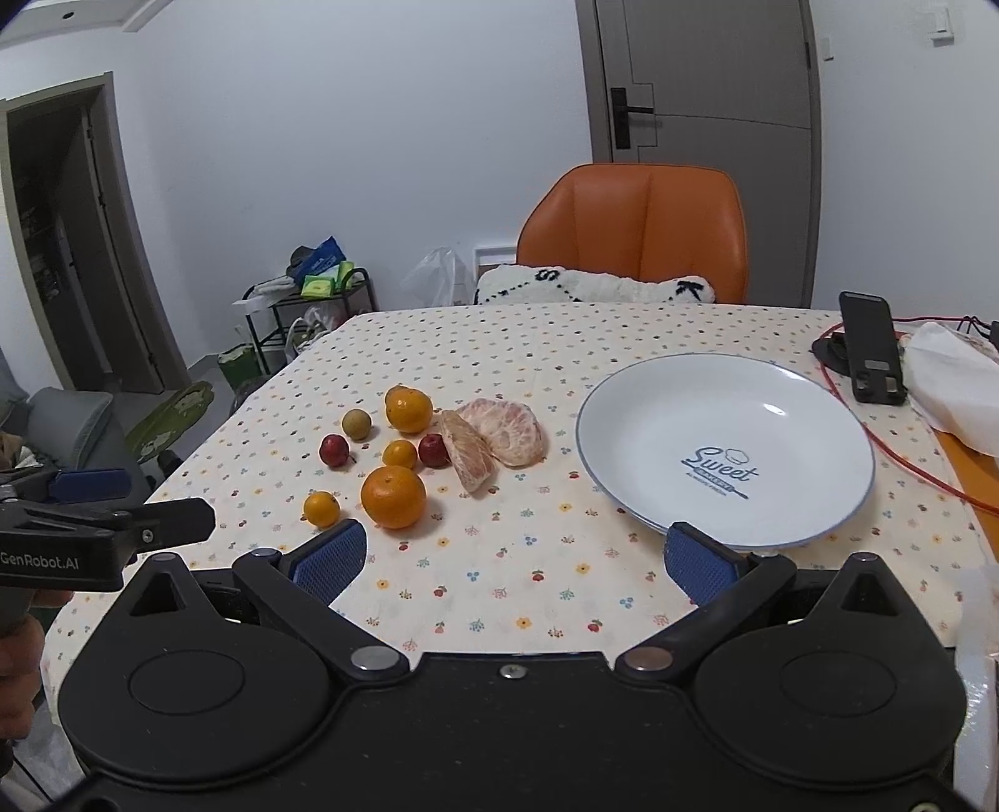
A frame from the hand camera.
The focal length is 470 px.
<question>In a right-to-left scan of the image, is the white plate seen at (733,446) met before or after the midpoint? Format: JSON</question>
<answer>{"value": "before"}</answer>
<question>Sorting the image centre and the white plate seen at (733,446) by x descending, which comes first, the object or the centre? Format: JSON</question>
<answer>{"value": "the object"}</answer>
